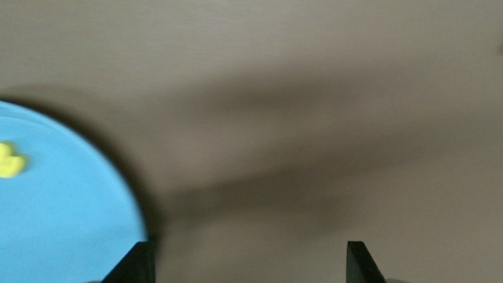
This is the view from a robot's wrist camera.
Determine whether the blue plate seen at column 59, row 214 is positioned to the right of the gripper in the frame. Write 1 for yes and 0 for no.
0
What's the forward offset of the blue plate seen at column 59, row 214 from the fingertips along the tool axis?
6.3 centimeters
